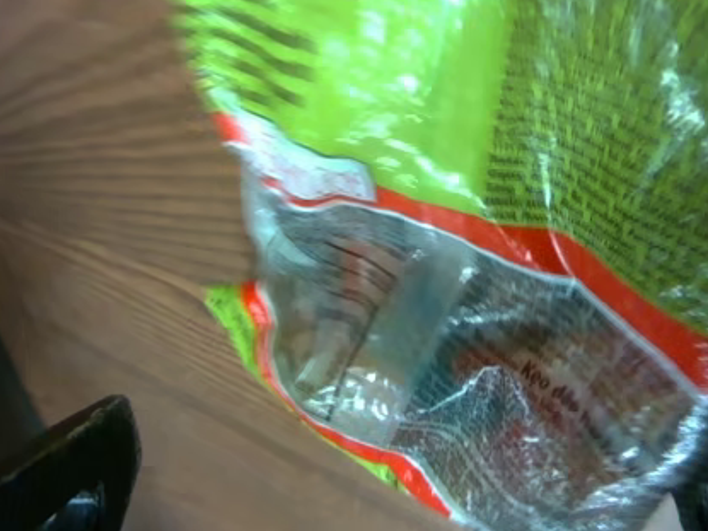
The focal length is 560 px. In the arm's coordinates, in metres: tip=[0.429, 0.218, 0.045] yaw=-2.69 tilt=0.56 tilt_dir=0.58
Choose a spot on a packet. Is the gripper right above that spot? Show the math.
Packet: pixel (580, 123)
Spot straight below the gripper: (493, 307)
Gap right in the image ≈ 0.011 m
Gap up in the image ≈ 0.041 m
Image right, in the arm's axes = (cos(yaw), sin(yaw)) = (cos(-2.69), sin(-2.69)) = (-0.900, -0.436)
Image up, in the arm's axes = (-sin(yaw), cos(yaw)) = (0.436, -0.900)
Move = gap right × image right + gap up × image up = 0.011 × (-0.900, -0.436) + 0.041 × (0.436, -0.900) = (0.008, -0.042) m
Target = tip + move = (0.429, 0.218) + (0.008, -0.042) = (0.437, 0.176) m
Length of the move = √(0.008² + (-0.042)²) = 0.043 m
Lined up (within 0.02 m)? 0.043 ≥ 0.02, so no
